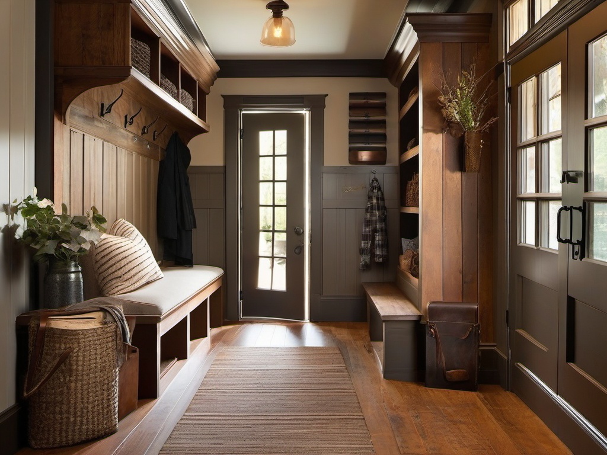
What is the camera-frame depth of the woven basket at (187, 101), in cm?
430.9
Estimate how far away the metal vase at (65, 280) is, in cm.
266.6
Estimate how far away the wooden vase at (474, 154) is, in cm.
335.4
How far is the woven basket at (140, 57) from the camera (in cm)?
321.1
